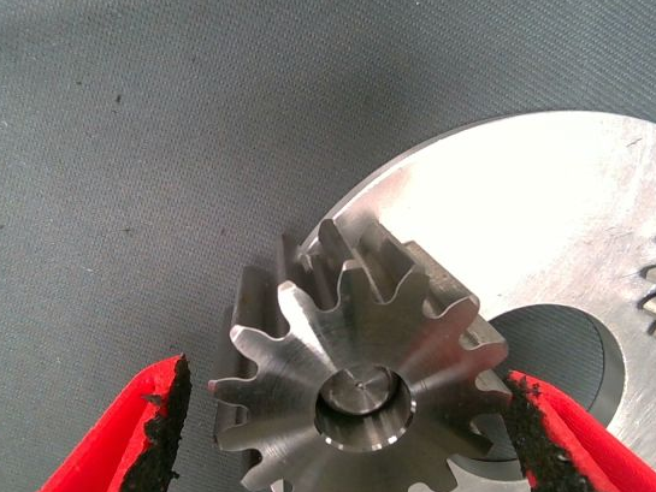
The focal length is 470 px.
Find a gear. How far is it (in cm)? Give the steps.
Position in the image: (365, 384)
Opposite edges: (231, 337), (482, 414)
Size in pixels = sqrt((482 - 231)^2 + (414 - 337)^2) = 263 px
True size ≈ 4.6 cm
Distance from the camera = focal length * true size / size in pixels = 470 * 4.6 / 263 = 8.2 cm
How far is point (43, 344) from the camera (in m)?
0.113
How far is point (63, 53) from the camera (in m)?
0.094
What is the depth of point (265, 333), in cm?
7.5
